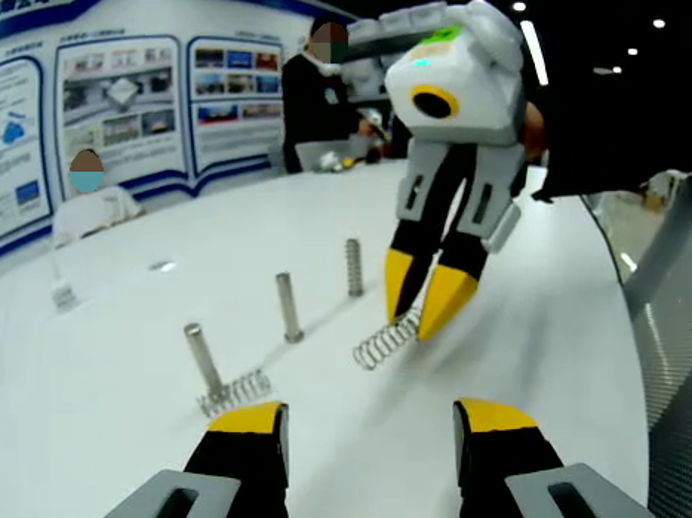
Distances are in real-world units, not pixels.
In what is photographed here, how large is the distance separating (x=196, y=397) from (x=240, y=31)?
2.748m

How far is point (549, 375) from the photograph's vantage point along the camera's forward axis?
0.584ft

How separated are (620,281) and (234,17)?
9.345 feet

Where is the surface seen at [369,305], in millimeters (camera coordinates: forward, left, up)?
(295, -22, -44)

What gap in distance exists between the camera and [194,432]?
0.162m

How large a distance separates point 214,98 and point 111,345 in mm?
2330

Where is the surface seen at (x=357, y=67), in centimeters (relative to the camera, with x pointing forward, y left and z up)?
(254.0, -8.6, 179.0)

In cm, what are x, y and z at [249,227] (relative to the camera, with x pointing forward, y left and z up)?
(59.9, 19.1, 6.2)

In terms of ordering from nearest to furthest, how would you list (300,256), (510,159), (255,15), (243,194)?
1. (510,159)
2. (300,256)
3. (243,194)
4. (255,15)

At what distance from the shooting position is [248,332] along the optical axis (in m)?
0.268

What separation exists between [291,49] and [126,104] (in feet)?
5.216

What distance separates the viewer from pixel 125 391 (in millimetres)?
190

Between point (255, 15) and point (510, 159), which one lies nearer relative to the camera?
point (510, 159)

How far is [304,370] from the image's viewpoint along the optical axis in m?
0.218

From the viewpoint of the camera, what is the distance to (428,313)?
0.175 meters

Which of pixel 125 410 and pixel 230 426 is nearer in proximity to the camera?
pixel 230 426

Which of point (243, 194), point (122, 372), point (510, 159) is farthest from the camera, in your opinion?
point (243, 194)

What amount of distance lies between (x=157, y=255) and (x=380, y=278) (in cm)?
40.3

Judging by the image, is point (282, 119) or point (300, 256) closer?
point (300, 256)

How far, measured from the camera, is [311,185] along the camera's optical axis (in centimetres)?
101.2

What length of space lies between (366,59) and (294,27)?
0.781 m

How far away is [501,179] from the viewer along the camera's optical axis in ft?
0.532

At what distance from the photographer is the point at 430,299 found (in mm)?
175
